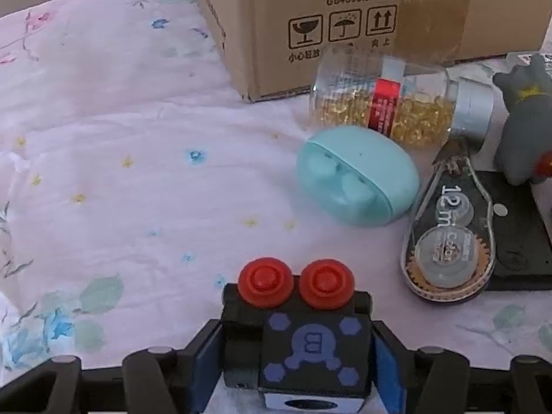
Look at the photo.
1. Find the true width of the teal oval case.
roughly 0.056m
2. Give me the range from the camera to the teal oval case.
Its depth is about 0.190m.
